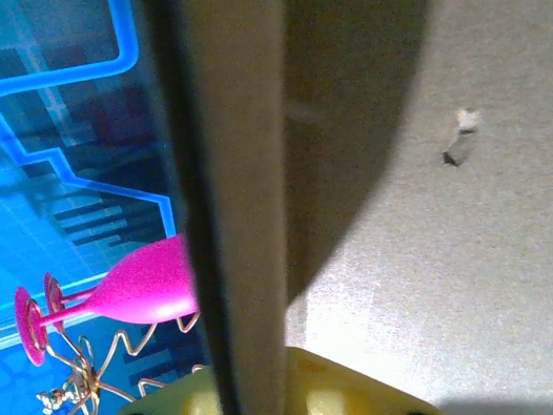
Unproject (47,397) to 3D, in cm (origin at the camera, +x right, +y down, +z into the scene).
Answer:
(-23.9, 19.9, 41.8)

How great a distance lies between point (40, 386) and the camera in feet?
2.429

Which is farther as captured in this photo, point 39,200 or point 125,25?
point 39,200

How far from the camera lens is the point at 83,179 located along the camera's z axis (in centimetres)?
50.6

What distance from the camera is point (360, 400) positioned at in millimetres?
69

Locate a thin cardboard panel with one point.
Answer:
(237,169)

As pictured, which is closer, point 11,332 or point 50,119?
point 50,119

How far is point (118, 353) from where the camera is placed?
2.577ft

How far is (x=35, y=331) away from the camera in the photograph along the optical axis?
1.173 ft

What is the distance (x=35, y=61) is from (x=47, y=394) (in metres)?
0.331

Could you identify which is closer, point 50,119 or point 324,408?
point 324,408

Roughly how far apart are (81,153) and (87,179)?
0.052 meters

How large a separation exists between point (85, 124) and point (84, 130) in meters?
0.011

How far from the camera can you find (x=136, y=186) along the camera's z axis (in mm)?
562

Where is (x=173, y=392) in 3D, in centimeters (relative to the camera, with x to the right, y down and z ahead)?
(-1.8, 3.2, 6.9)

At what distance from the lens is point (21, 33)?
323 millimetres

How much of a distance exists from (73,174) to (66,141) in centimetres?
6.3

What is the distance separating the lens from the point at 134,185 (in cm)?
55.8
